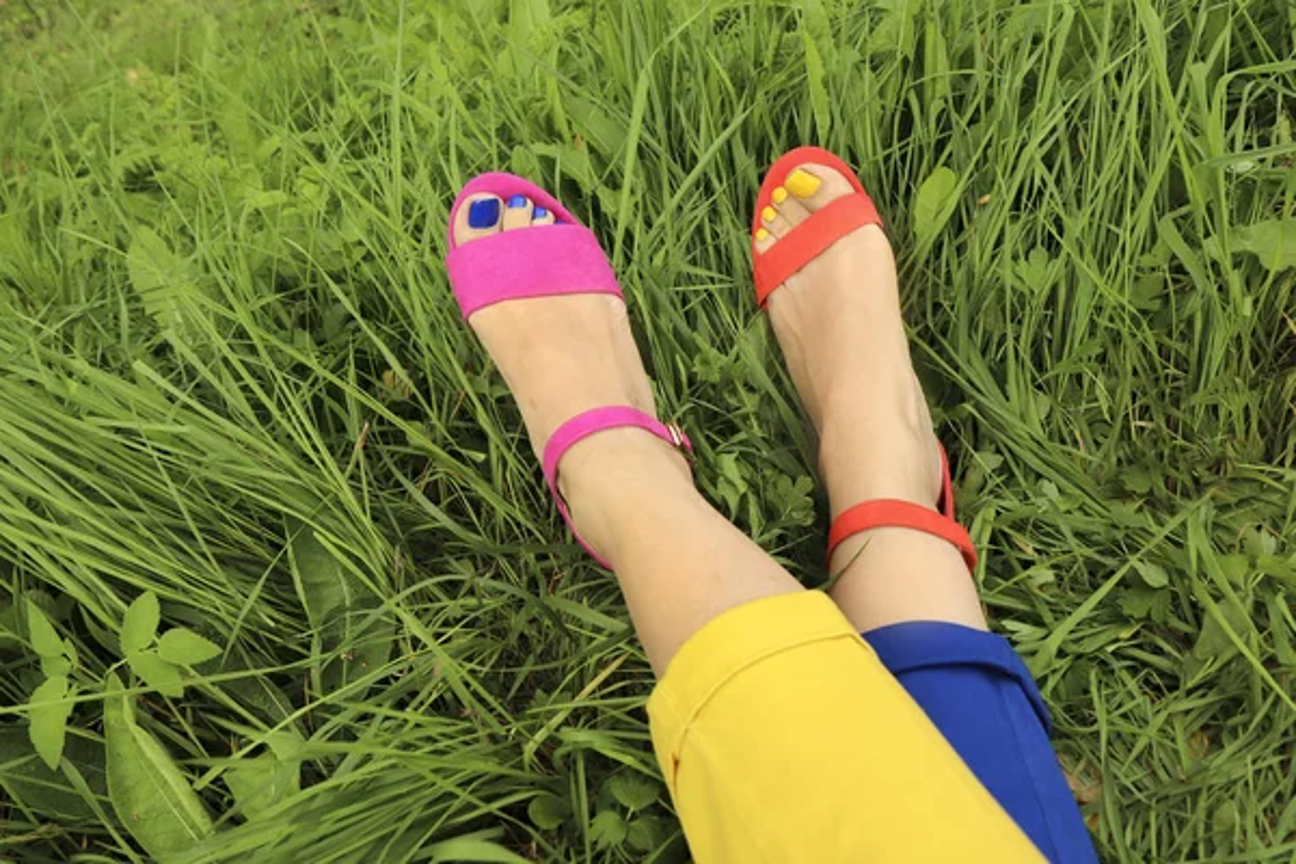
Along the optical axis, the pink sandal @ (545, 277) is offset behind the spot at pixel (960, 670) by 160 millimetres.
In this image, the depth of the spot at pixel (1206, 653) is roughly 457 millimetres.
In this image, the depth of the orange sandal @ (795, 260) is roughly 587 millimetres.
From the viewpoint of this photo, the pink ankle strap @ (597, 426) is 522 millimetres away.
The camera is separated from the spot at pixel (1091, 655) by 479 millimetres.
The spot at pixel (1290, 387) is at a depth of 488 millimetres.
